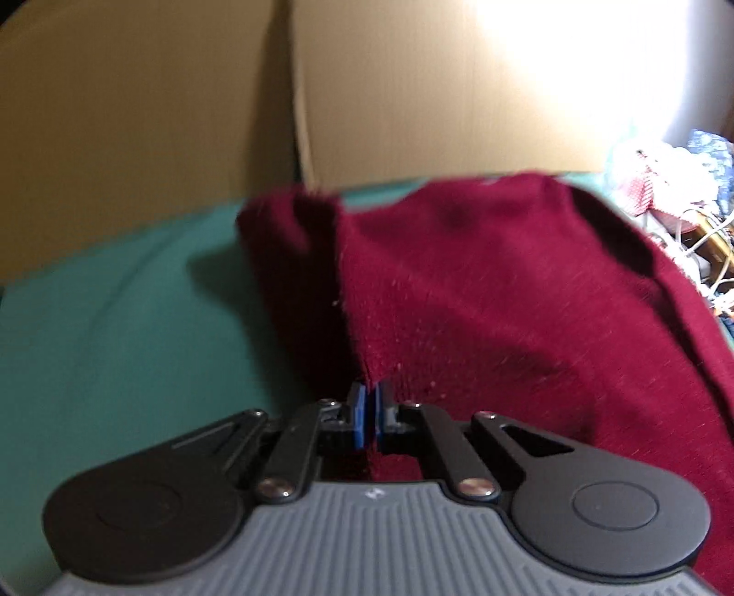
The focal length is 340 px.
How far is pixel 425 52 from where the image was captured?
25.3 cm

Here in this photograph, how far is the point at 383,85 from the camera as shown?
10.23 inches

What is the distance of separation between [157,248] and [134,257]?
0.022 m

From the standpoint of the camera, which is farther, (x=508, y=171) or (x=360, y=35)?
(x=508, y=171)

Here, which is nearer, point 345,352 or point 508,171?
point 345,352

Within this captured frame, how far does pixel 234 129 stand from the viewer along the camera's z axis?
23.9cm

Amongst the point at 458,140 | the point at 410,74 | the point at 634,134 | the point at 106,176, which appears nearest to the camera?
the point at 106,176

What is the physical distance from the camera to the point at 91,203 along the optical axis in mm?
208

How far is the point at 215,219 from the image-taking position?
255 millimetres

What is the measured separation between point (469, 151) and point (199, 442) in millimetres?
366

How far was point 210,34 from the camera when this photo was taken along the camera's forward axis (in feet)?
0.581

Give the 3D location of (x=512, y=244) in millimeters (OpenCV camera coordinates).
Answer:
(111, -47, 256)

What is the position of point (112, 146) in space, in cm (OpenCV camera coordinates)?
(-21.0, -12.5, 19.2)

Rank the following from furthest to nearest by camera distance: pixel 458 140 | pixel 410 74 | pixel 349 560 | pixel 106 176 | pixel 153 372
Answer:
pixel 458 140 > pixel 410 74 > pixel 106 176 > pixel 153 372 > pixel 349 560

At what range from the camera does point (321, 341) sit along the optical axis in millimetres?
179

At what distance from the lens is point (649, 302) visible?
243 millimetres

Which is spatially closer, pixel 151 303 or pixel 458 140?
pixel 151 303

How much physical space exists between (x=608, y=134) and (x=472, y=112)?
13.03 inches

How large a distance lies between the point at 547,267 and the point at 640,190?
0.636 metres

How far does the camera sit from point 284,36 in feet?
0.672

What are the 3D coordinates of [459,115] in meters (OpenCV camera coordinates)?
(0.088, -0.193, 0.308)

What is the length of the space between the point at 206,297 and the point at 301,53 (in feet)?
0.671
